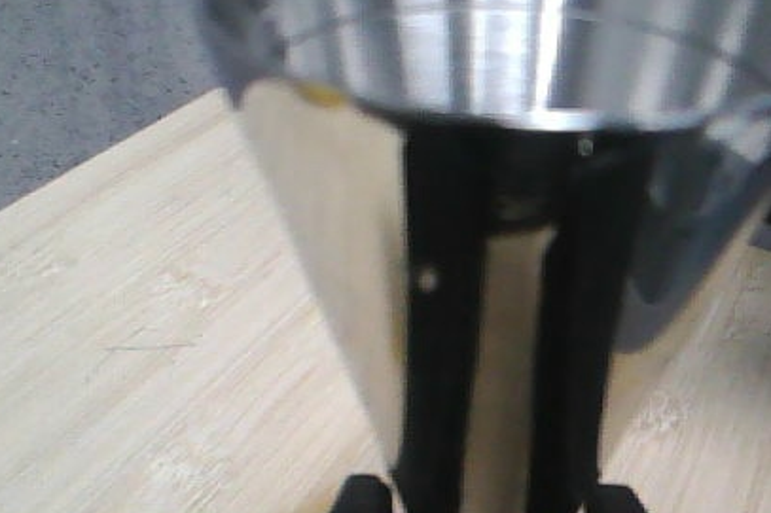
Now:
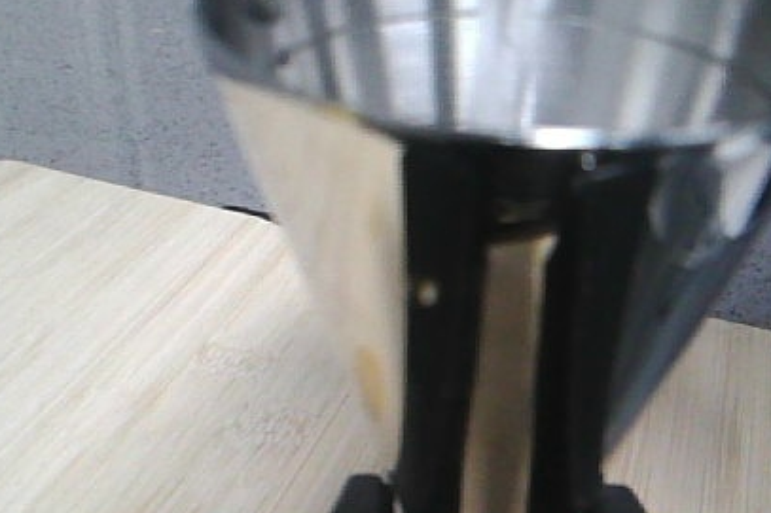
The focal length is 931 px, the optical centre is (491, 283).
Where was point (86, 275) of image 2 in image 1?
hidden
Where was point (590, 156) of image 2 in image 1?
moved
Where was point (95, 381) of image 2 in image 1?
hidden
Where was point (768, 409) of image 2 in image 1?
out of view
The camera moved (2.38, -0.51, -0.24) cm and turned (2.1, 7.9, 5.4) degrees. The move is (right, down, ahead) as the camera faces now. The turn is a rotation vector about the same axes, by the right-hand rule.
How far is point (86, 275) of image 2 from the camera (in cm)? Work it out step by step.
In image 1: hidden, so can't triangulate
Depth ≈ 27.6 cm
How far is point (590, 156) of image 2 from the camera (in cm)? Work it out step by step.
In image 1: it moved, so can't triangulate
Depth ≈ 6.8 cm
